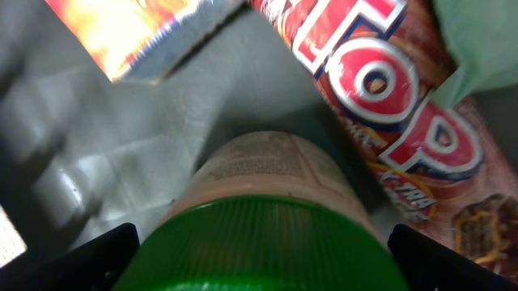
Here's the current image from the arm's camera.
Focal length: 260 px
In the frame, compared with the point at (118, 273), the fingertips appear higher.
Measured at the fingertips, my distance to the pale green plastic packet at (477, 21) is 98 millimeters.
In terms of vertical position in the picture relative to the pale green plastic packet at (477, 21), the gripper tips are further down.
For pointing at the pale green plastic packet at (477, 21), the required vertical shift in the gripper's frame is up.
